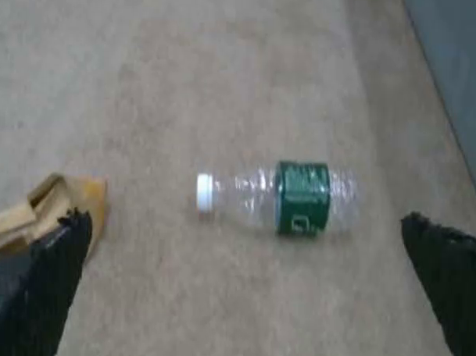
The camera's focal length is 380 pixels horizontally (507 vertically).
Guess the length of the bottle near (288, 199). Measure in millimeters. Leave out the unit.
172
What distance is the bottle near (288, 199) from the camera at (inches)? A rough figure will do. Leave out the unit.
16
